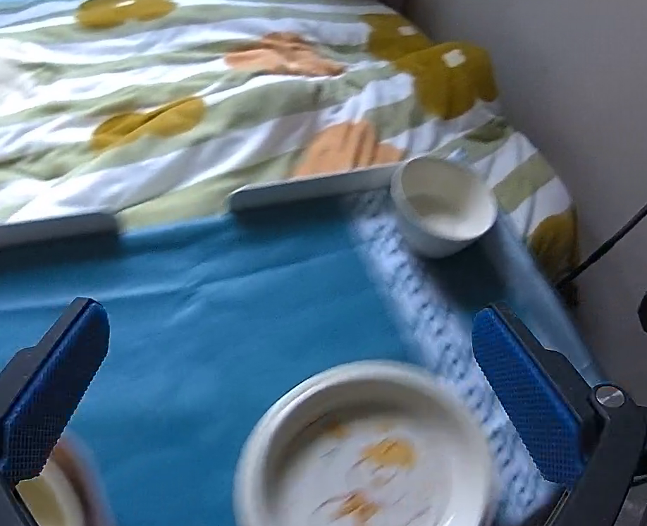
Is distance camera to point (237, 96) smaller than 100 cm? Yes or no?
Yes.
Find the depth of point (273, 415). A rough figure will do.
About 30 cm.
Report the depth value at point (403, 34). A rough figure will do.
About 105 cm.
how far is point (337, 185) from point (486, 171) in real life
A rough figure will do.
About 52 cm.
